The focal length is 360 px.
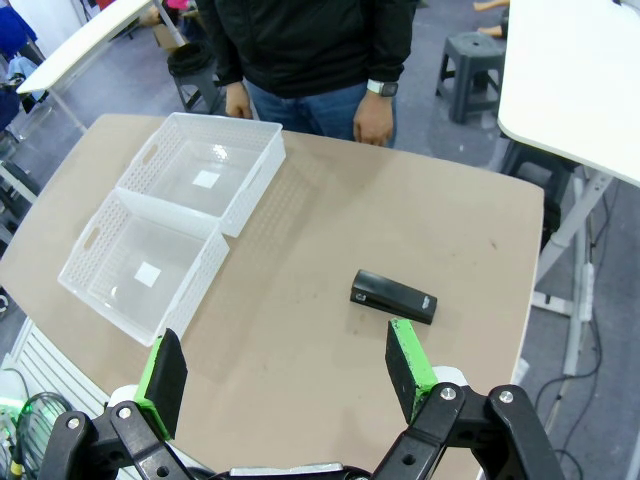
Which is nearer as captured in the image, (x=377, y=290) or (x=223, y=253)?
(x=377, y=290)

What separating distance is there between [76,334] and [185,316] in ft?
0.898

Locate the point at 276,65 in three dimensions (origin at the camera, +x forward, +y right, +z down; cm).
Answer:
(70.4, -9.4, -38.6)

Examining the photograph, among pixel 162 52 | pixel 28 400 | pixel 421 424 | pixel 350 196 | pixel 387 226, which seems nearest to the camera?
pixel 421 424

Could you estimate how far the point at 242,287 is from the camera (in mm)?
554

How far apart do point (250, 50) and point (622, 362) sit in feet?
5.568

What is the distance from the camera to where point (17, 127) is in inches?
126.52

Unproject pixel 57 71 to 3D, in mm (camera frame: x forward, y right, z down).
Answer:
(1267, -1262, -842)

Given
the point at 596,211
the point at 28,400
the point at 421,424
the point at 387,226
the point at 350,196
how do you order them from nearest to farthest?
1. the point at 421,424
2. the point at 387,226
3. the point at 350,196
4. the point at 28,400
5. the point at 596,211

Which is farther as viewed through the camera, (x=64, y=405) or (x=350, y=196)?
(x=64, y=405)

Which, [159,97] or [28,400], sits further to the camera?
[159,97]

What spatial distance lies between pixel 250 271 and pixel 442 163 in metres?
0.372

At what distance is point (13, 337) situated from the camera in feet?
5.300

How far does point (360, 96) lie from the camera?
0.781 meters

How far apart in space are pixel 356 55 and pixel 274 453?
725 mm

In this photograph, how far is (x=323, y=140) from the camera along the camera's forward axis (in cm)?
67.2

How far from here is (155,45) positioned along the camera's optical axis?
2.975 metres

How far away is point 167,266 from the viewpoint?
1.965ft

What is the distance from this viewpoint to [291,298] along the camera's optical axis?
0.529 metres

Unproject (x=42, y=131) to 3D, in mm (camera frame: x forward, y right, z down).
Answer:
(2886, -2924, -1216)

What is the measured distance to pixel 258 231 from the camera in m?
0.599

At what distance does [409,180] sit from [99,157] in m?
0.784

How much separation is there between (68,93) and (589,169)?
14.912 ft
